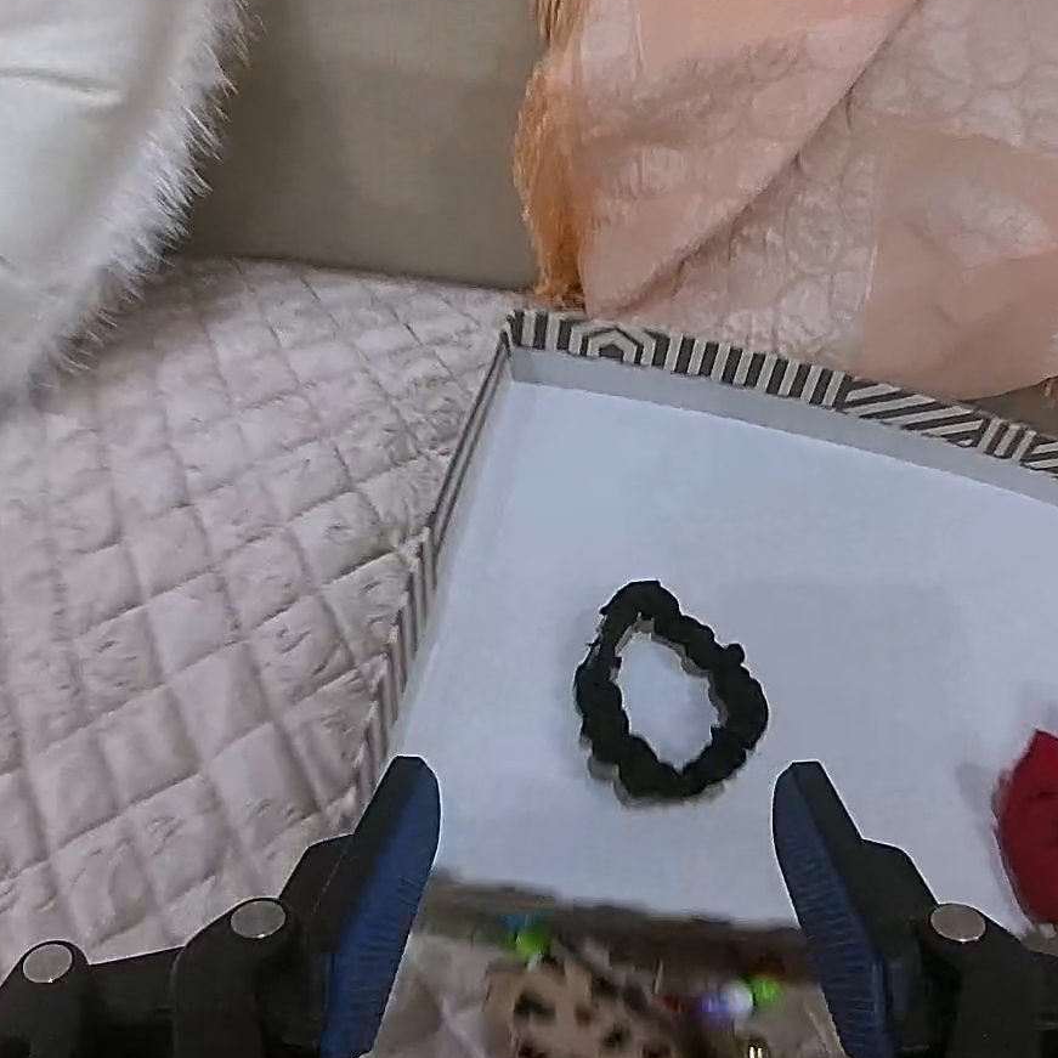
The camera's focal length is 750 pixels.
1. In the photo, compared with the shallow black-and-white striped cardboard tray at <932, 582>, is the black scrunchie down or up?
down
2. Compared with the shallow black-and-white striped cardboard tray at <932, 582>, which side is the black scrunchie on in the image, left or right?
left
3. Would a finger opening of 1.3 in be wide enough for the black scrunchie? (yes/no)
no
